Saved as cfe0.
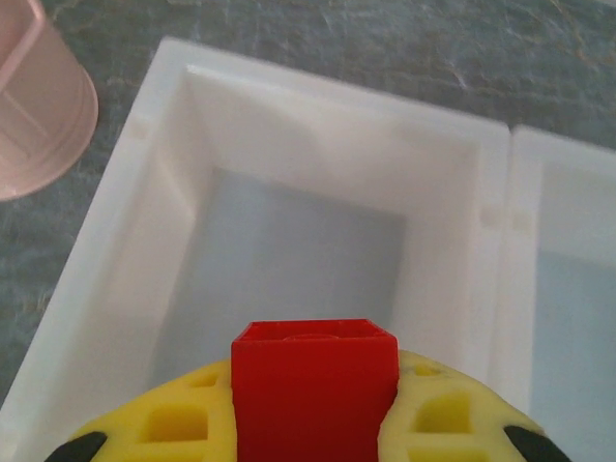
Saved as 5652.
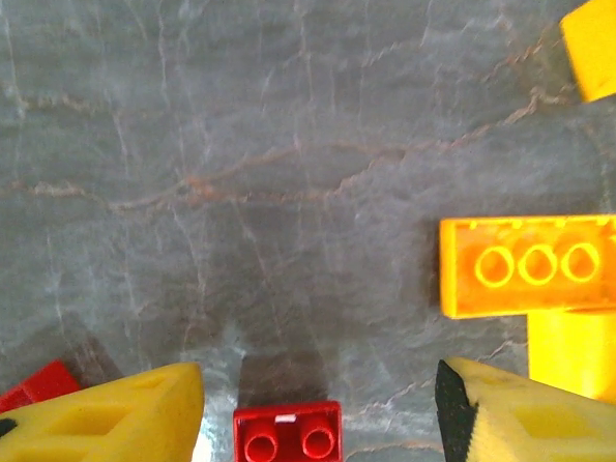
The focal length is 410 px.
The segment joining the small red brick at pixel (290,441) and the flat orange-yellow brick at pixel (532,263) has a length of 9.6 cm.
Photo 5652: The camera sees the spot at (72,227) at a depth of 12.6 cm.
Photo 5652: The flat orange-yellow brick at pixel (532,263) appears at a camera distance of 13.4 cm.
